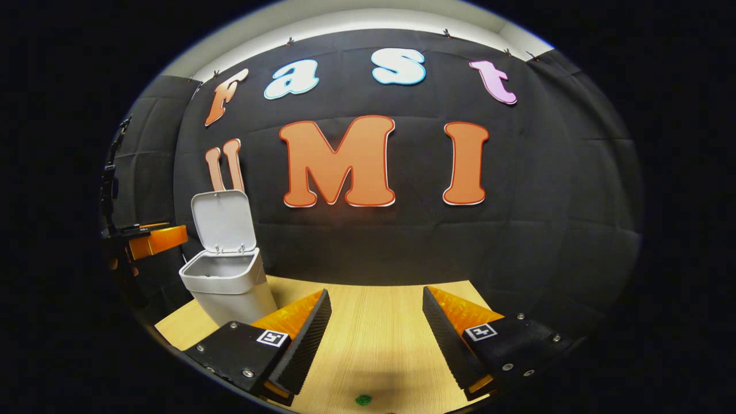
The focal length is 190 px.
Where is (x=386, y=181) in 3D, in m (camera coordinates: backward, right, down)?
(-0.559, 0.053, -0.107)

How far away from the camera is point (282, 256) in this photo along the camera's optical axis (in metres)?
0.687

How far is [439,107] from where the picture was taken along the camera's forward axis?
472 mm

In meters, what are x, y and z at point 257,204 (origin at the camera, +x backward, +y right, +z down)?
(-0.626, -0.436, -0.031)

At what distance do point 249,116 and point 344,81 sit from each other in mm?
399

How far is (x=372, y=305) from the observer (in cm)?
57.8

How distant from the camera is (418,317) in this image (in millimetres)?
504

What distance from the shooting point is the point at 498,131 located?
0.470 m

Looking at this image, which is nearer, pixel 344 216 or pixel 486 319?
pixel 486 319

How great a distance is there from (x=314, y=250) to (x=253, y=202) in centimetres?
32.4

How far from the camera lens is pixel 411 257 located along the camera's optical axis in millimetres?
639

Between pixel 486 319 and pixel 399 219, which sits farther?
pixel 399 219

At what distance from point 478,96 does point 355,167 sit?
0.535 m

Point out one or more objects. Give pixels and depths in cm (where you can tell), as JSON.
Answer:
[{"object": "black cloth wall", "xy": [546, 230]}, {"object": "pale wooden desktop", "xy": [374, 339], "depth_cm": 41.3}]

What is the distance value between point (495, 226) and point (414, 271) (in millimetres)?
368

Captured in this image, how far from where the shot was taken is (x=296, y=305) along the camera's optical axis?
0.111 metres

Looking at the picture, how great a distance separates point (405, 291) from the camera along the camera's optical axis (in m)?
0.656

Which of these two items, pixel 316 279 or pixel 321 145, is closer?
pixel 321 145
